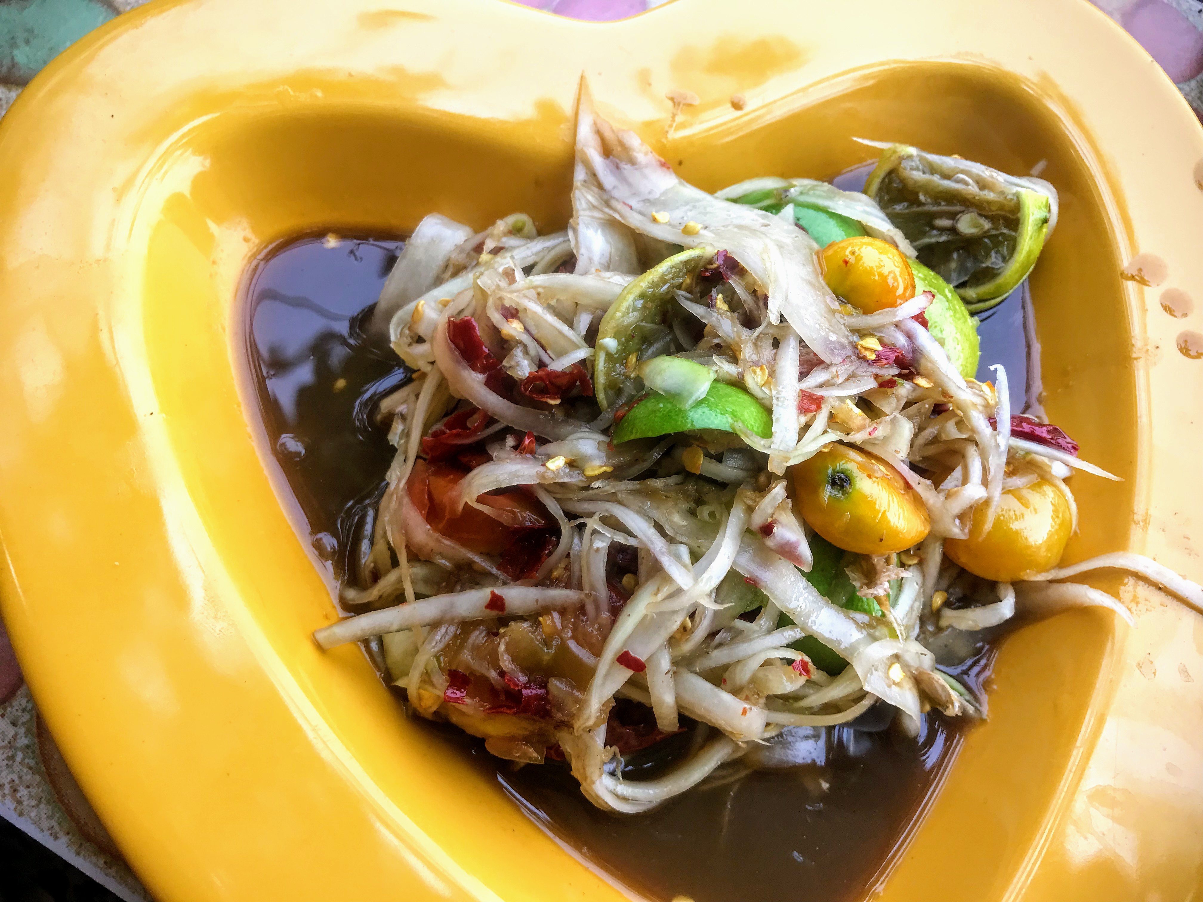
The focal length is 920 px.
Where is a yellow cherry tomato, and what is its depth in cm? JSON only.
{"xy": [859, 502], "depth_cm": 14.0}
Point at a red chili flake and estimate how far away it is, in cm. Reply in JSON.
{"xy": [1041, 433], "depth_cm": 16.8}
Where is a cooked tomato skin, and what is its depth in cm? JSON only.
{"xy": [470, 517], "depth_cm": 15.7}
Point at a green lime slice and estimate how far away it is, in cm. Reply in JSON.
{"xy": [966, 219], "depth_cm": 18.2}
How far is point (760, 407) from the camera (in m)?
0.143
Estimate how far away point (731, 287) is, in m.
0.155
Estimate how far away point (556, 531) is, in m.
0.158
